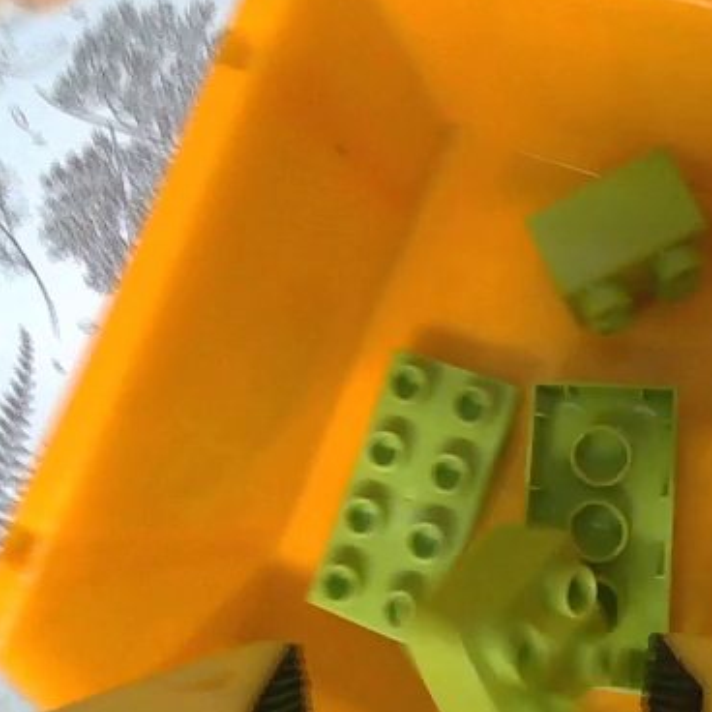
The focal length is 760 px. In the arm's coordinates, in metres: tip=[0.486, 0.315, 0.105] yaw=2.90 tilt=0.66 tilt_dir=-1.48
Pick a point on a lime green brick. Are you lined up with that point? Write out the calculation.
Lime green brick: pixel (444, 418)
Spot straight below the gripper: (536, 625)
Gap right in the picture ≈ -0.025 m
Gap up in the picture ≈ 0.042 m
Picture right, in the arm's axes = (cos(yaw), sin(yaw)) = (cos(2.90), sin(2.90)) = (-0.971, 0.239)
Picture up, in the arm's axes = (-sin(yaw), cos(yaw)) = (-0.239, -0.971)
Move = gap right * picture right + gap up * picture up = -0.025 * (-0.971, 0.239) + 0.042 * (-0.239, -0.971) = (0.014, -0.047) m
Target = tip + move = (0.486, 0.315) + (0.014, -0.047) = (0.500, 0.268) m
Distance to move = sqrt(0.014^2 + (-0.047)^2) = 0.049 m
Lined up (within 0.02 m)? 0.049 >= 0.02, so no
